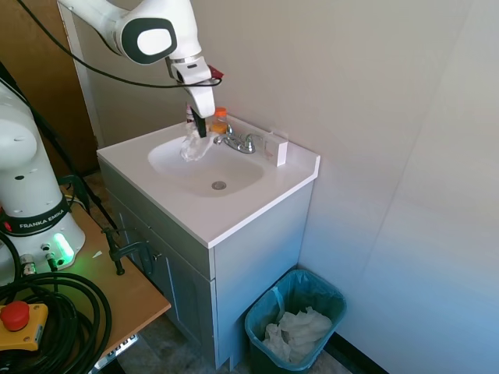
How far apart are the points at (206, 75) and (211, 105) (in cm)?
6.6
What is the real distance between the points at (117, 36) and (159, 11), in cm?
9.7
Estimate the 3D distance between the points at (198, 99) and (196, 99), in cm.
0.5
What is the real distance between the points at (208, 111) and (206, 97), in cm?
3.1
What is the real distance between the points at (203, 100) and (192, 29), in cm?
14.8
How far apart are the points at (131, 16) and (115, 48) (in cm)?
9.7
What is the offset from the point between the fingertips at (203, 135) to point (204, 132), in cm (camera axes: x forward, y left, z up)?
-1.1, -0.6, 0.5
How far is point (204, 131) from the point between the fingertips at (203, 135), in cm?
1.8
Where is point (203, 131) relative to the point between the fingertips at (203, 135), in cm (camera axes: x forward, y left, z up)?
-1.6, -0.4, 0.8
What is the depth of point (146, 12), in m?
0.595
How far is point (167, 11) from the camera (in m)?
0.611
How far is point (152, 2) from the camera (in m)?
0.600
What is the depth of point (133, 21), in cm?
58.2
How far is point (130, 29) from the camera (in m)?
0.581
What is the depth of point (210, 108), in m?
0.701
